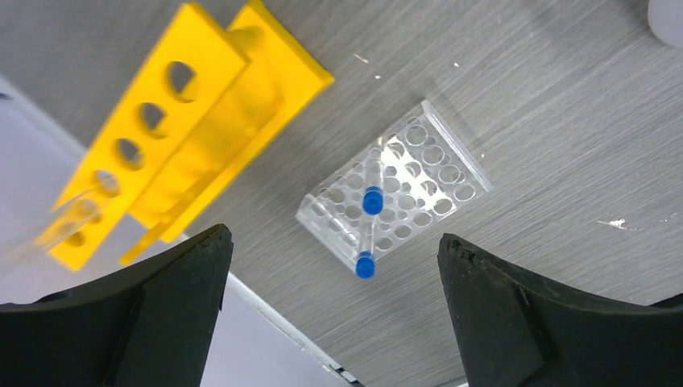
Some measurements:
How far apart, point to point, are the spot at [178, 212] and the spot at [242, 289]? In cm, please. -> about 12.3 centimeters
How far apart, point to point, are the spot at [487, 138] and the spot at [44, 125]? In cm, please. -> about 43.9 centimeters
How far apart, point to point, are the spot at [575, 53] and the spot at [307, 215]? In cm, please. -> about 22.2 centimeters
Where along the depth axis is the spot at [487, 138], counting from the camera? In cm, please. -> about 26.5 centimeters
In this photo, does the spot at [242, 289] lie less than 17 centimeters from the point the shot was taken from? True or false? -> false
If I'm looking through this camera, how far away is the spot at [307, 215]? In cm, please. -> about 28.4 centimeters
